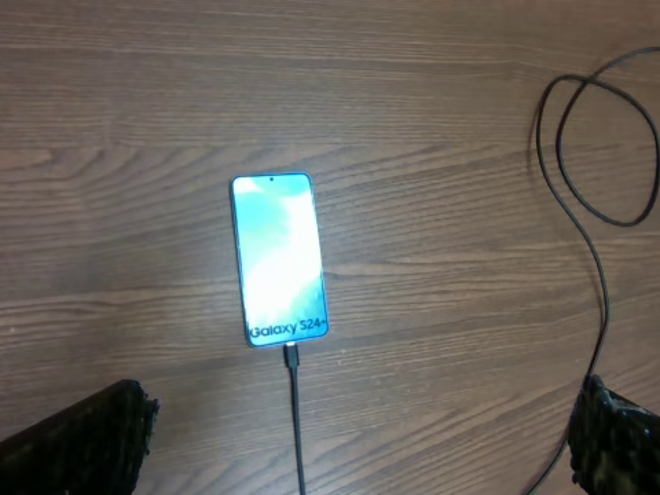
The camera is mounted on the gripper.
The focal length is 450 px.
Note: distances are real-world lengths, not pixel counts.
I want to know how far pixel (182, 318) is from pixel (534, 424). Roughly 0.389 m.
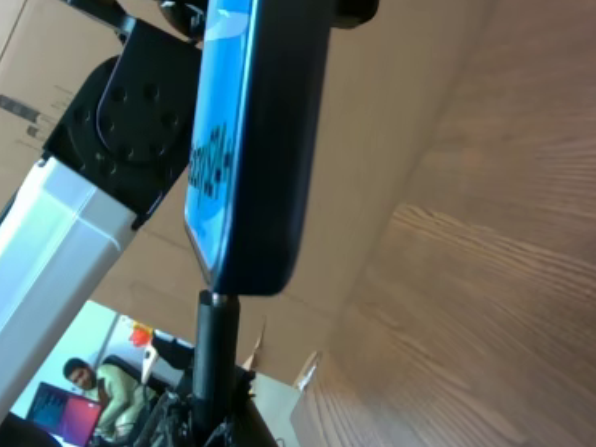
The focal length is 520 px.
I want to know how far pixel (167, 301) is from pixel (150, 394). Roughly 2.919 m.
